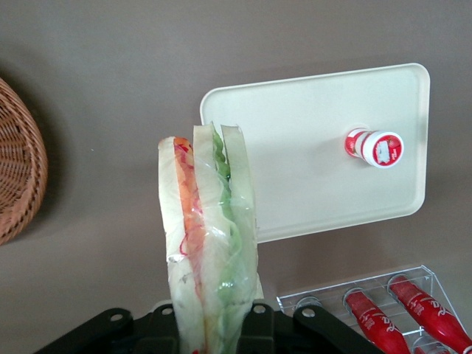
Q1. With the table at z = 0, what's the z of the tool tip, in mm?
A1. roughly 313 mm

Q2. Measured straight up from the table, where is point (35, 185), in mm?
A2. roughly 58 mm

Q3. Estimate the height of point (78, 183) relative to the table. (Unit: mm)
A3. roughly 0 mm

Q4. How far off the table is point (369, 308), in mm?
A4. roughly 59 mm

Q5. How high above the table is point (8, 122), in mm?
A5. roughly 16 mm

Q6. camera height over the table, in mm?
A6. roughly 458 mm

